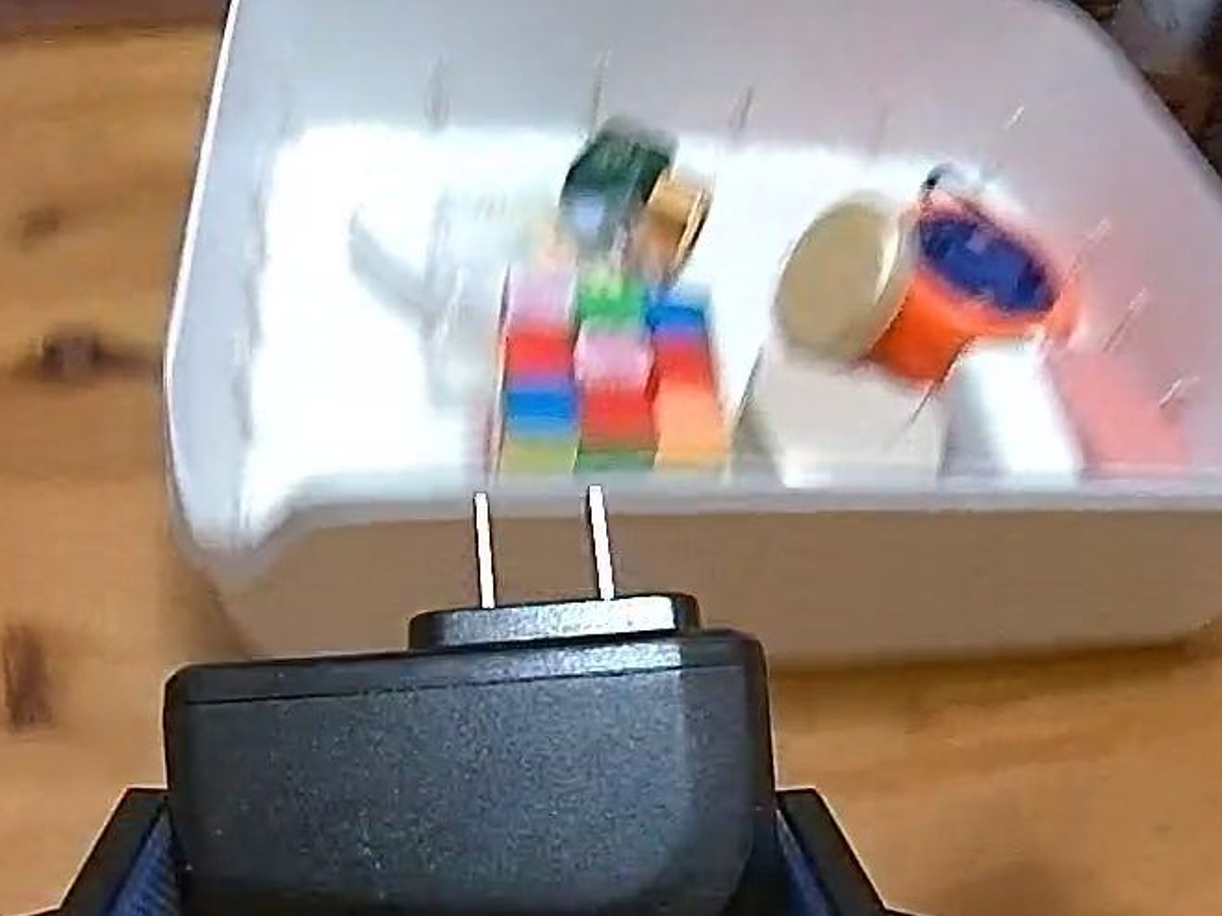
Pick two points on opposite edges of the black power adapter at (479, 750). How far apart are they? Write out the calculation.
Real size: about 5.5 cm
Endpoints: (168, 771), (767, 731)
Size in pixels = sqrt((767 - 168)^2 + (771 - 731)^2) = 600 px
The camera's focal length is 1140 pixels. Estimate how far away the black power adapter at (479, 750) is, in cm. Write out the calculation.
Distance = focal length * real size / size in pixels = 1140 * 5.5 / 600 = 10.4 cm
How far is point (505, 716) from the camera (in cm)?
9.9
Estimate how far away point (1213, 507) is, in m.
0.225
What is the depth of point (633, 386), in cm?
26.5
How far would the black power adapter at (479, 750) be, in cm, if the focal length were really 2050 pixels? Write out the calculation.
Distance = focal length * real size / size in pixels = 2050 * 5.5 / 600 = 18.8 cm
